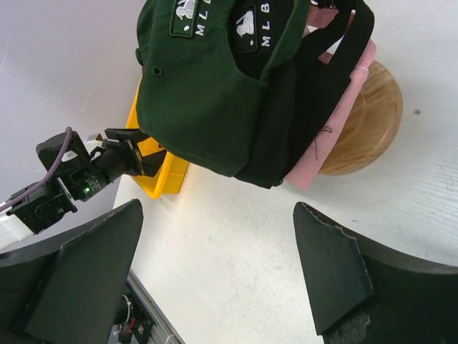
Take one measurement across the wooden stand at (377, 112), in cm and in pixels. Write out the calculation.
True size ≈ 11.7 cm
Opposite edges: (348, 173), (394, 78)
Size in the image = sqrt((394 - 348)^2 + (173 - 78)^2) = 106 px
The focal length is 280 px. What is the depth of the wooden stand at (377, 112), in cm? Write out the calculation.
Distance = focal length * true size / size in the image = 280 * 11.7 / 106 = 30.9 cm
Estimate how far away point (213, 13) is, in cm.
17.7
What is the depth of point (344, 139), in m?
0.337
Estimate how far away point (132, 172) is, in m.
0.568
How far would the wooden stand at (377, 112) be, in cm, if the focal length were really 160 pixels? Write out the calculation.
Distance = focal length * true size / size in the image = 160 * 11.7 / 106 = 17.7 cm
